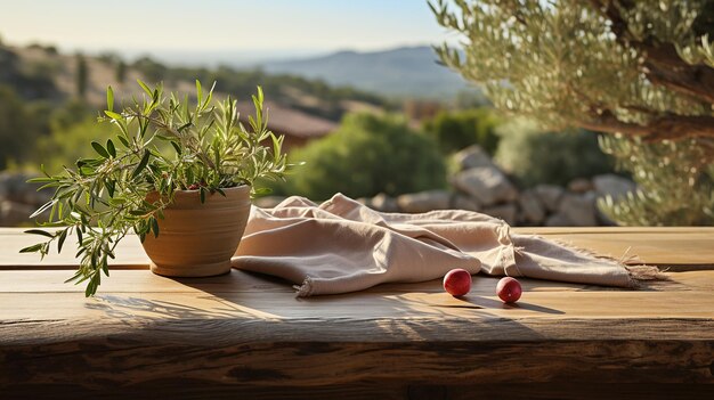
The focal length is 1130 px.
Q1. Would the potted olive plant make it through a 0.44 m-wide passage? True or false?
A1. true

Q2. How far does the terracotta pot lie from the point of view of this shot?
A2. about 1.30 m

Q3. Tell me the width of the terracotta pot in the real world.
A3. about 0.14 m

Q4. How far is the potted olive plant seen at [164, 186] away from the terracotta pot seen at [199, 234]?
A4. about 0.08 m

